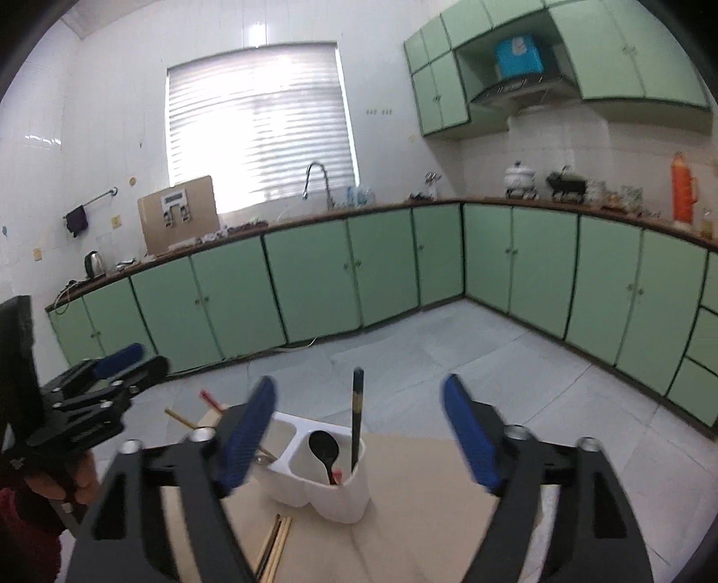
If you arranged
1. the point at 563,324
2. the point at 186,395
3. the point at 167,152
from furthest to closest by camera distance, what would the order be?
the point at 167,152, the point at 186,395, the point at 563,324

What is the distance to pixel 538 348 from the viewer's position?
131.6 centimetres

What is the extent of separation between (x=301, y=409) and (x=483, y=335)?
3.714 feet

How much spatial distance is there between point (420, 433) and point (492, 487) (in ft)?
3.361

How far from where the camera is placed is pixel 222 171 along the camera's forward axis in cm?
167.5

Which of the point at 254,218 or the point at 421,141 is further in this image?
the point at 421,141

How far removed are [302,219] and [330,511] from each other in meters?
1.484

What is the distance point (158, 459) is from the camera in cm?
6.8

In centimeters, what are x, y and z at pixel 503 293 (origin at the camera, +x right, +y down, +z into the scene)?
(96.4, -8.2, 165.8)

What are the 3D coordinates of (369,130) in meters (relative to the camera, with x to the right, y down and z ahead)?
(0.091, -1.443, 1.944)

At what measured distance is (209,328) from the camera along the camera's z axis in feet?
4.855

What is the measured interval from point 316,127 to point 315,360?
1726 mm

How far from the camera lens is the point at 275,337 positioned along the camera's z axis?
1.646 metres

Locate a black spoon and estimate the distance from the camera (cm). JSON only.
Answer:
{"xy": [326, 449], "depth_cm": 27.6}

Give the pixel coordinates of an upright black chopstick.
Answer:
[357,417]

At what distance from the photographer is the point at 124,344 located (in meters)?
1.288

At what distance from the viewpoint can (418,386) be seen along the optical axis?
1251 mm

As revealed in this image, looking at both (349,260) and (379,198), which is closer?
(349,260)

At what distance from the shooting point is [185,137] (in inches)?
57.67

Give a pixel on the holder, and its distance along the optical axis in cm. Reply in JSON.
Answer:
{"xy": [332, 498], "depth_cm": 22.9}
